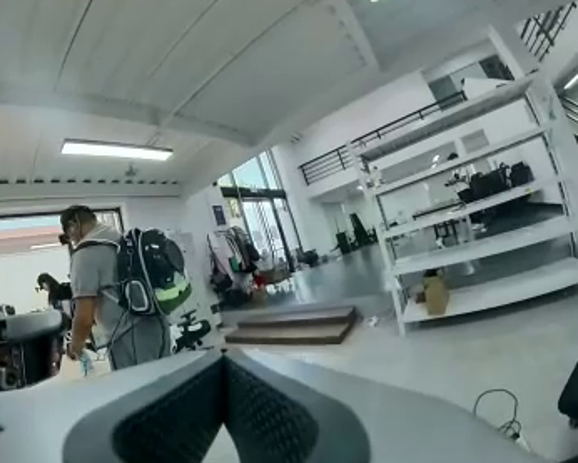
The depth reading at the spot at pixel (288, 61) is 2.2 m.
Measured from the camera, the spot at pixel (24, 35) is 0.8 m away.
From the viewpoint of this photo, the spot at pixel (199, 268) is 4.3 m away.
